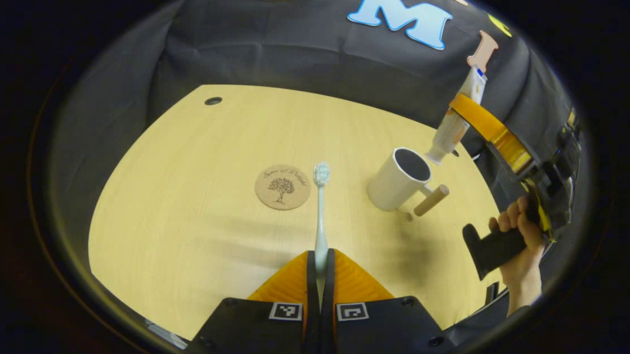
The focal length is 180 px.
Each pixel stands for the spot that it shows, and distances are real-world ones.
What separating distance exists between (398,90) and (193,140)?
83.0 centimetres

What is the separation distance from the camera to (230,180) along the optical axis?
0.992ft

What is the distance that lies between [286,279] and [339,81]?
31.75 inches

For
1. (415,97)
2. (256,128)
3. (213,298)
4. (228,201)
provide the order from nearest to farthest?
1. (213,298)
2. (228,201)
3. (256,128)
4. (415,97)

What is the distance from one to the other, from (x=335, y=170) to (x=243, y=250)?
0.250m

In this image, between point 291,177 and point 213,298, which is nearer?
point 213,298

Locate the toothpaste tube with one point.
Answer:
[450,134]

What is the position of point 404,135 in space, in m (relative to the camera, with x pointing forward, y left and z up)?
(0.581, -0.323, 0.174)

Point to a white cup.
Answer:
(400,179)

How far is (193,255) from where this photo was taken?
0.198 m

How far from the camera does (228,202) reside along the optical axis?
0.272 m

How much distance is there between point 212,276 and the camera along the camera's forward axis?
18.6 cm

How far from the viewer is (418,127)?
2.220 feet

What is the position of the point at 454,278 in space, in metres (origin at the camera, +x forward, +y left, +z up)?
(0.244, -0.307, -0.258)

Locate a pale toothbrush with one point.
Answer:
(321, 210)

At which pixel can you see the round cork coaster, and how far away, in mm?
(282, 187), 321 mm

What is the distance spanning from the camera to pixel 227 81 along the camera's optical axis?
655 millimetres

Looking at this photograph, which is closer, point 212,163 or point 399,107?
point 212,163

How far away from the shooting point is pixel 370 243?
0.277 m

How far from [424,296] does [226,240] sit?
0.364 metres

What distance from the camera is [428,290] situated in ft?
0.736

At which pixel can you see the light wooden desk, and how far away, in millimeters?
[197,221], 236 millimeters
